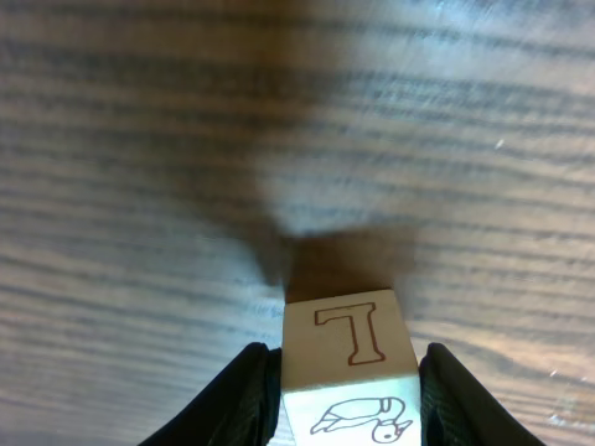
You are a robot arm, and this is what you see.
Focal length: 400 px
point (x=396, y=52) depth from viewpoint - 84 mm
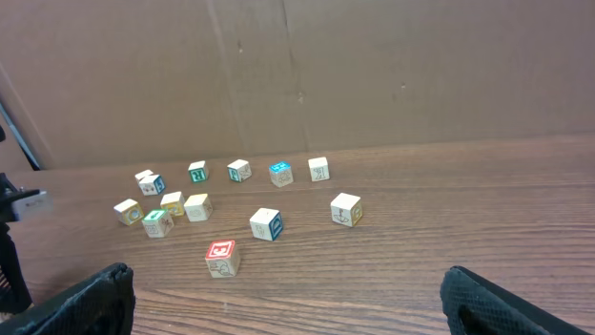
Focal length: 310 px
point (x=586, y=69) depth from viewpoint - 479 mm
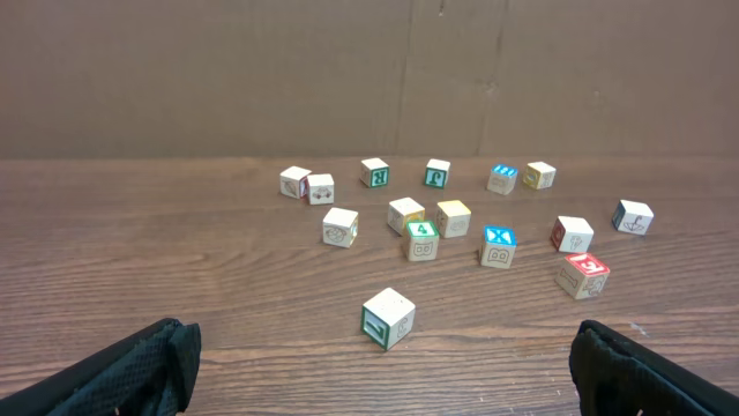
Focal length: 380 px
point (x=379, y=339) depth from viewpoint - 292 mm
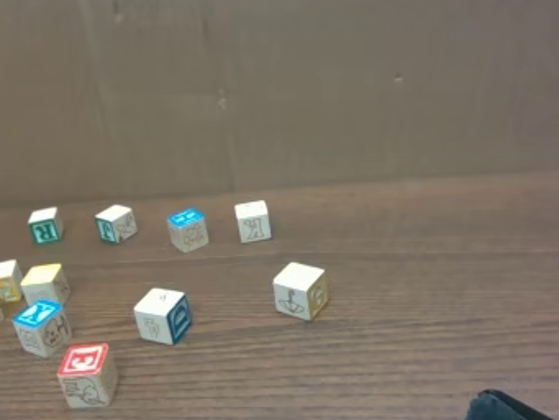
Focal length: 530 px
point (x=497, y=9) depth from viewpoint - 535 mm
